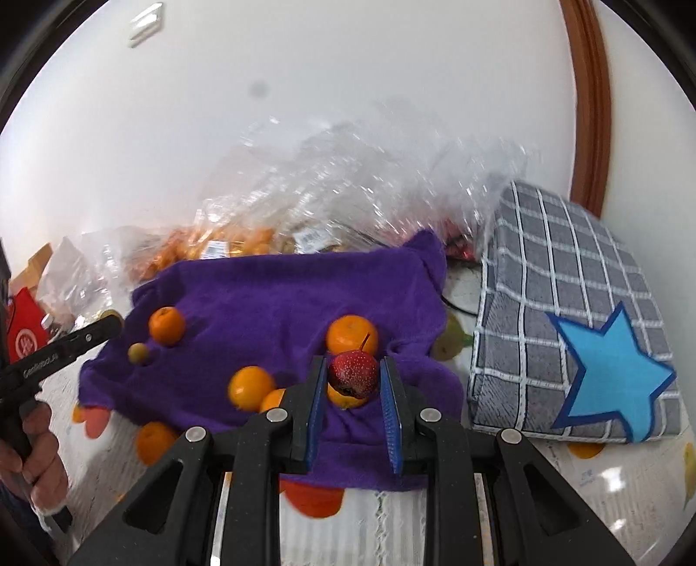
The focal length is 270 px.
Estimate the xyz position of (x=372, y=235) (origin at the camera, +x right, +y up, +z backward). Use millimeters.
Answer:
(23, 71, -313)

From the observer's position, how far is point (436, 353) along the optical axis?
218 mm

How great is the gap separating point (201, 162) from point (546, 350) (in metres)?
0.56

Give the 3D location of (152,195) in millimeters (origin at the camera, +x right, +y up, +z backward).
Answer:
(-416, 207, -411)

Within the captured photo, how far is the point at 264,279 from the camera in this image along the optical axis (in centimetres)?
30.7

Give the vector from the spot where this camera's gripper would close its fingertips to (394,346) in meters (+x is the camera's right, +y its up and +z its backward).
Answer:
(0.031, -0.002, -0.072)

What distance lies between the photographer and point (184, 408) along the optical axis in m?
0.18

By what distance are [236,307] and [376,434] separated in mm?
209

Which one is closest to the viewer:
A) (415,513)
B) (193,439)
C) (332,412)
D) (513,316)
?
(193,439)

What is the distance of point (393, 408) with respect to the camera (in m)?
0.09

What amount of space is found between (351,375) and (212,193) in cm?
40.6

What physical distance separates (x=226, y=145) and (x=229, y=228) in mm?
157

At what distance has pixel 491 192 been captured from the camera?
0.23m

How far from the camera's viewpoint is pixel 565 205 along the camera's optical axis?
26.3 centimetres

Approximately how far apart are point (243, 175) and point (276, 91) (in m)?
0.15

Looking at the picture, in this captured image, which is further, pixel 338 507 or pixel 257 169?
pixel 257 169

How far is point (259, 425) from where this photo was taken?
72 mm

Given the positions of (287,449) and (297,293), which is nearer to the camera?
(287,449)

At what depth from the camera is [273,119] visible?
1.137 feet

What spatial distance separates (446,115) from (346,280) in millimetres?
312

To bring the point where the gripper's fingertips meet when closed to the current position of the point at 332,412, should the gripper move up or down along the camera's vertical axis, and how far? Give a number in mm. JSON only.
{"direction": "down", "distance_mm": 44}

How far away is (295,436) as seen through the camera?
0.07 m

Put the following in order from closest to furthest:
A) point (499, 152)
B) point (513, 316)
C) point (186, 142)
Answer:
point (513, 316)
point (499, 152)
point (186, 142)

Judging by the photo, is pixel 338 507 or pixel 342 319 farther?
pixel 342 319

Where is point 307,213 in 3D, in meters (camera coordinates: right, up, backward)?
(-0.061, 0.110, -0.342)

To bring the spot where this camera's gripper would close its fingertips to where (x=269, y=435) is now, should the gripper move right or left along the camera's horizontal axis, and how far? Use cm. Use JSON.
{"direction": "left", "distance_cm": 2.6}

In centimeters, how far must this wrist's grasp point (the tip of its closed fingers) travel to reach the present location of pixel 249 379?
8.9
